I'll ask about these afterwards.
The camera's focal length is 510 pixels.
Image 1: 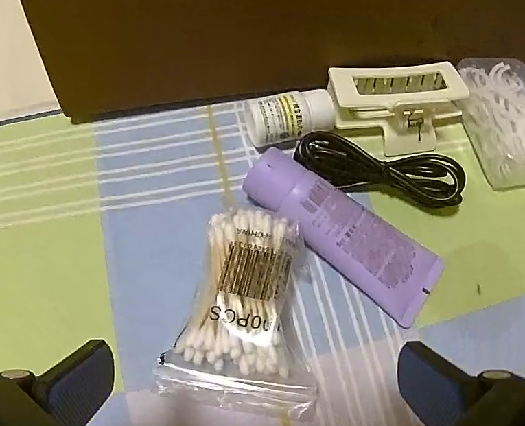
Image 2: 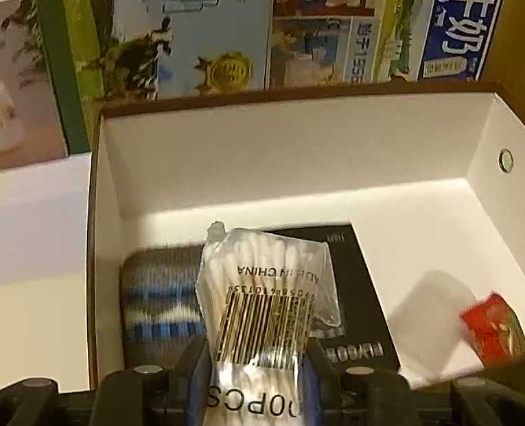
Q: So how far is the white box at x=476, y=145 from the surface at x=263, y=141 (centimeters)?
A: 21.3 cm
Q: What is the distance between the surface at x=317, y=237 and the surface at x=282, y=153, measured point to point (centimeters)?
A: 8.8 cm
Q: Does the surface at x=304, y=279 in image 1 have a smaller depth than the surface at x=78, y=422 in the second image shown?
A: no
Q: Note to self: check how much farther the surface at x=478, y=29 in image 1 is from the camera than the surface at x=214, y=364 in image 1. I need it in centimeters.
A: 5.8 cm
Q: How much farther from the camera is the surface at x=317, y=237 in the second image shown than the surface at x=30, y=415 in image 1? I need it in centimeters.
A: 29.2 cm
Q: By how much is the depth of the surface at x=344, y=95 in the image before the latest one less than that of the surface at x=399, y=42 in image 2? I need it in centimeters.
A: 25.1 cm
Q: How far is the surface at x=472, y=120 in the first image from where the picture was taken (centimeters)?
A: 30.0 cm
